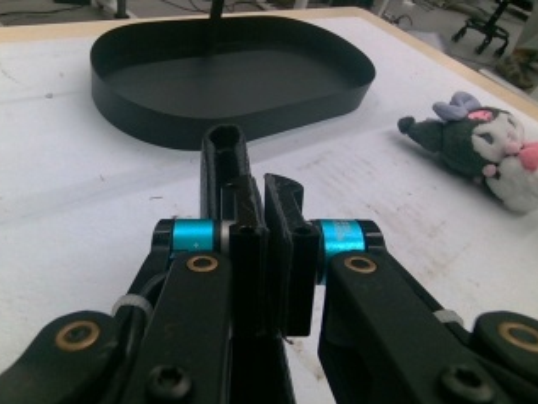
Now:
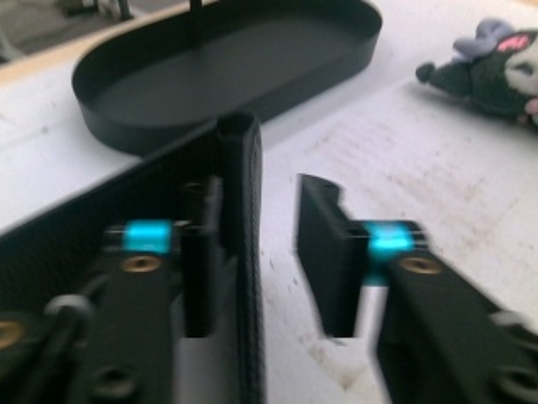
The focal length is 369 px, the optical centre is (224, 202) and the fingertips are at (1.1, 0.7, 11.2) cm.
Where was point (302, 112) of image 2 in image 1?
[298, 135]
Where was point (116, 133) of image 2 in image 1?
[127, 113]
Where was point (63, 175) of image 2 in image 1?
[66, 142]
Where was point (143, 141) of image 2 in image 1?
[151, 126]
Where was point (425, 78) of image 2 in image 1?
[404, 130]
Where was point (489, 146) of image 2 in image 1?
[450, 197]
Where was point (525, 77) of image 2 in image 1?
[486, 144]
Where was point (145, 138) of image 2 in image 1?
[154, 123]
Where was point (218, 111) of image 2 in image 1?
[225, 115]
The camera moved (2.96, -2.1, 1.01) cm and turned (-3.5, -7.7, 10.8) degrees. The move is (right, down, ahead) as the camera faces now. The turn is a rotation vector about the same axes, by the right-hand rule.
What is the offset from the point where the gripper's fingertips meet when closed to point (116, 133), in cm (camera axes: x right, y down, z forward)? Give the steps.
Same point in image 1: (127, 113)
Lens distortion: small
Without the rotation = (127, 113) rotated by (3.5, 7.7, -10.8) degrees = (161, 107)
Parallax in x = 161 - 116 = 45 px
Pixels from centre = 161 - 224 = -63 px
Depth = (focal length * move right - pixels from centre * move ahead) / parallax = (369 * 2.96 - (-63) * 1.01) / 45 = (1092.24 - (-63.63)) / 45 = 1155.87 / 45 = 25.7 cm
Right of the camera = (x - centre x) * depth / focal length = (116 - 224) * 25.7 / 369 = -7.5 cm
Down from the camera = (y - centre y) * depth / focal length = (133 - 202) * 25.7 / 369 = -4.8 cm
From the fingertips = (right, down, depth) - fingertips = (-7.5, -4.8, 25.7) - (1.1, 0.7, 11.2) = (-8.6, -5.5, 14.5) cm
Between the fingers? no
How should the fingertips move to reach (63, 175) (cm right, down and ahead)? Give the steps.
Same point in image 1: (66, 142)
Lens distortion: small
Without the rotation = (66, 142) rotated by (3.5, 7.7, -10.8) degrees = (110, 147)
Parallax in x = 110 - 63 = 47 px
Pixels from centre = 110 - 224 = -114 px
Depth = (focal length * move right - pixels from centre * move ahead) / parallax = (369 * 2.96 - (-114) * 1.01) / 47 = (1092.24 - (-115.14)) / 47 = 1207.38 / 47 = 25.7 cm
Right of the camera = (x - centre x) * depth / focal length = (63 - 224) * 25.7 / 369 = -11.2 cm
Down from the camera = (y - centre y) * depth / focal length = (175 - 202) * 25.7 / 369 = -1.9 cm
From the fingertips = (right, down, depth) - fingertips = (-11.2, -1.9, 25.7) - (1.1, 0.7, 11.2) = (-12.3, -2.6, 14.5) cm
Between the fingers? no
